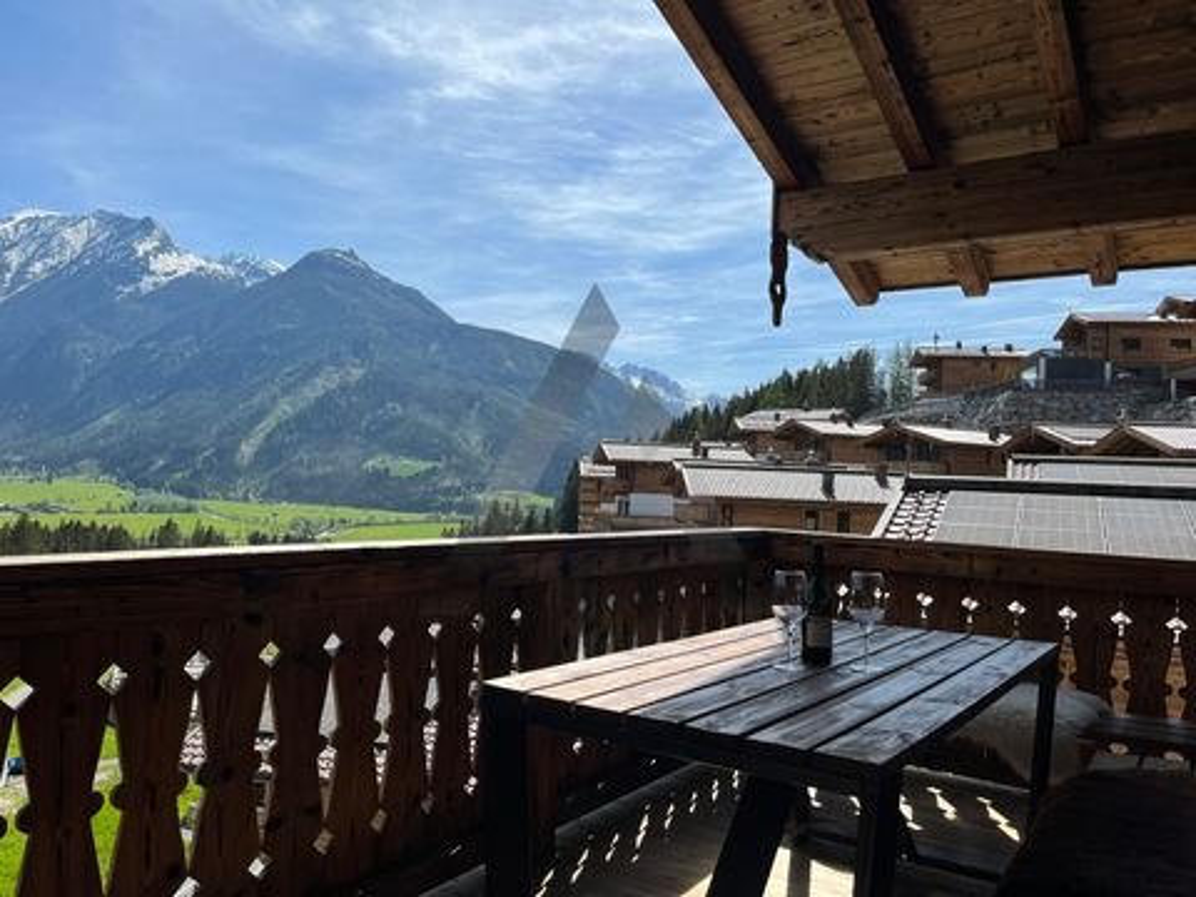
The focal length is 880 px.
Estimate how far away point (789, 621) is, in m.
2.339
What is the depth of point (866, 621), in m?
2.363
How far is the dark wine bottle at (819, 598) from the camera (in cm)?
220.5
